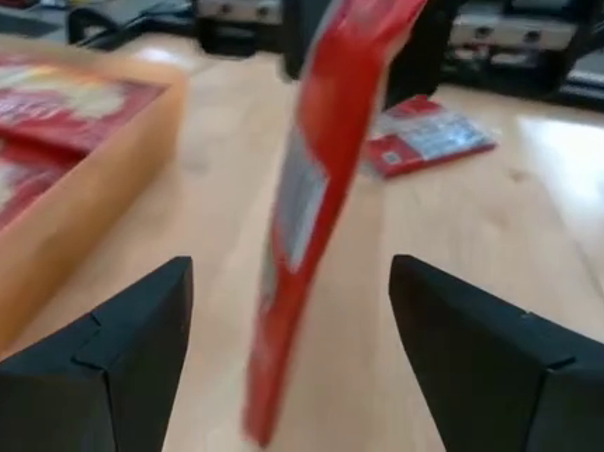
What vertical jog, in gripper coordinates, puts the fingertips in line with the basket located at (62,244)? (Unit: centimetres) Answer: Down: 4.8 centimetres
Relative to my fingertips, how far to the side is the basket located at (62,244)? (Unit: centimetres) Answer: Left: 11.2 centimetres
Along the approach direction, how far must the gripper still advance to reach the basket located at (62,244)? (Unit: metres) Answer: 0.124 metres
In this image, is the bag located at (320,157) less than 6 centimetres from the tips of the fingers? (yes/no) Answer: Yes
